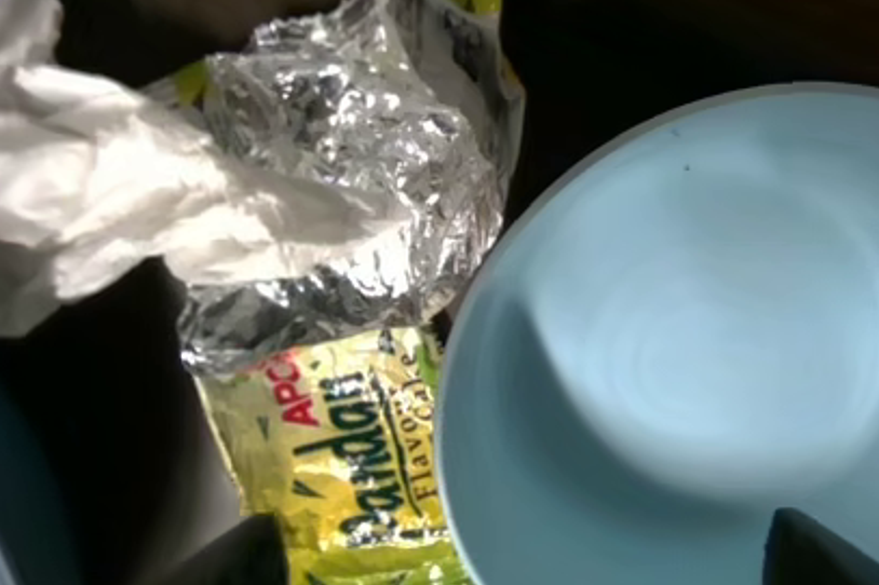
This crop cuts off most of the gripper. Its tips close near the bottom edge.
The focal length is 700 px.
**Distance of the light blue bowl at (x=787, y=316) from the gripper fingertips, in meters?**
0.103

